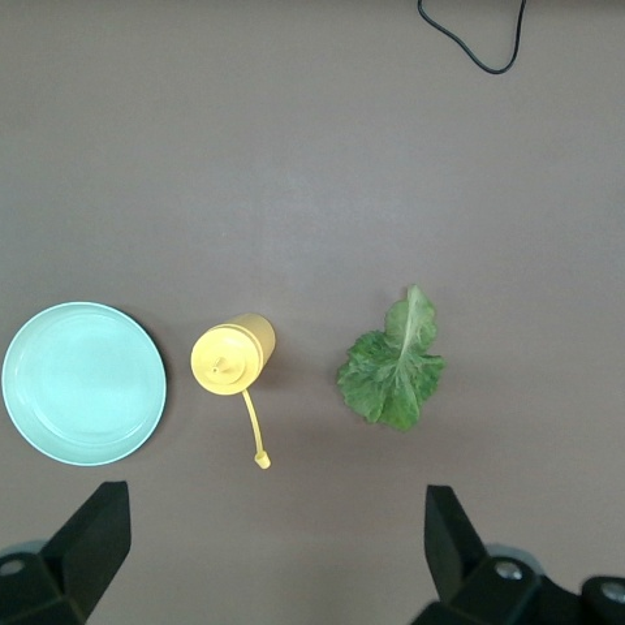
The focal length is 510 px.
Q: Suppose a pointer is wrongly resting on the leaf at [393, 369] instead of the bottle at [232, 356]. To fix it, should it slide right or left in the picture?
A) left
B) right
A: A
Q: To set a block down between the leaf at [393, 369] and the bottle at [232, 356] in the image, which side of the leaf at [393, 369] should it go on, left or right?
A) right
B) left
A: B
